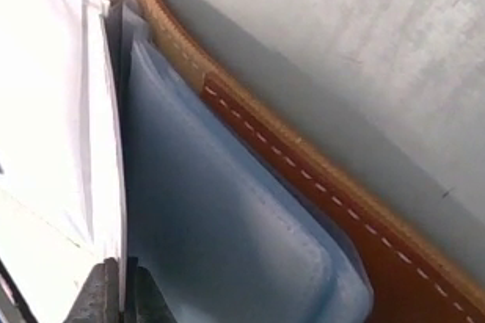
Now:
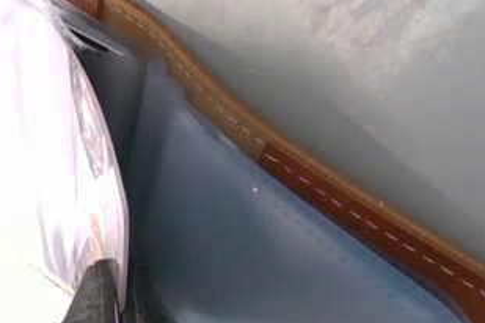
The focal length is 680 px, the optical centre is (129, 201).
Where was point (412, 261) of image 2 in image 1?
[276, 172]
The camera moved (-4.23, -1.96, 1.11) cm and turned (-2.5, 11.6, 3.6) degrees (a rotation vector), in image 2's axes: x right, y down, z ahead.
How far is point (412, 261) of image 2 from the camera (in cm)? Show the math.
In image 1: (276, 172)
Lens distortion: small
Without the rotation = (276, 172) rotated by (2.5, -11.6, -3.6) degrees = (133, 138)
Shift in x = 133 - 412 = -279 px
Pixels from centre = 133 - 129 = 4 px
Depth = (focal length * move right - pixels from centre * move ahead) / shift = (680 * (-4.23) - 4 * 1.11) / (-279) = (-2876.4 - 4.44) / (-279) = -2880.84 / (-279) = 10.3 cm
